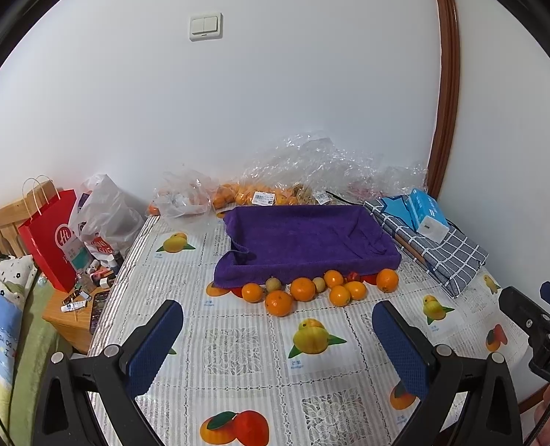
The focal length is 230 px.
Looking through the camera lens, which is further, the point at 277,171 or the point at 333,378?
the point at 277,171

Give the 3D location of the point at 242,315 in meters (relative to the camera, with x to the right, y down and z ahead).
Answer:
(-0.051, 0.142, 0.326)

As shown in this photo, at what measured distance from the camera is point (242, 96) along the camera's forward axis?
0.552 metres

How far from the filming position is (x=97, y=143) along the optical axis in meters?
0.539

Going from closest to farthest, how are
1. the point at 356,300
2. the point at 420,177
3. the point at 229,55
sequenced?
the point at 356,300
the point at 229,55
the point at 420,177

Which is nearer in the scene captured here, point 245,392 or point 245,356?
point 245,392

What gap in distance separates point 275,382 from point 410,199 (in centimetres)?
59.1

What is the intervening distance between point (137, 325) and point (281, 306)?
23.7 cm

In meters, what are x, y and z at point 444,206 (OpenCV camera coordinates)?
(0.648, -0.077, 0.693)

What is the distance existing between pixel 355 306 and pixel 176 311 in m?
0.318

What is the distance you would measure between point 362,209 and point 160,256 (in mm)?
489

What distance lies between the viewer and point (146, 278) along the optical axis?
37.4 centimetres

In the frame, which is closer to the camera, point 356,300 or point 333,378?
point 333,378

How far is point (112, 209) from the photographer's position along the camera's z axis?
0.509m

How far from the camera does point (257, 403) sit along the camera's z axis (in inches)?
8.24

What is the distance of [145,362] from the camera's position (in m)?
0.064

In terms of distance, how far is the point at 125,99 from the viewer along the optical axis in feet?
1.612

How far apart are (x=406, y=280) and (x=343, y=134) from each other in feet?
1.523

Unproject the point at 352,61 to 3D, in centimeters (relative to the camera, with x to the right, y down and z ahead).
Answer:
(22.4, -48.3, 51.6)

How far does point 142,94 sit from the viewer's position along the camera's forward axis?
496 millimetres

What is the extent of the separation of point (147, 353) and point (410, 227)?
1.903 ft

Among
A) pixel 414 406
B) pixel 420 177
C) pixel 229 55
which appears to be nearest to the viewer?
pixel 414 406

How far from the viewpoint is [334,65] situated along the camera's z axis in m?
0.524
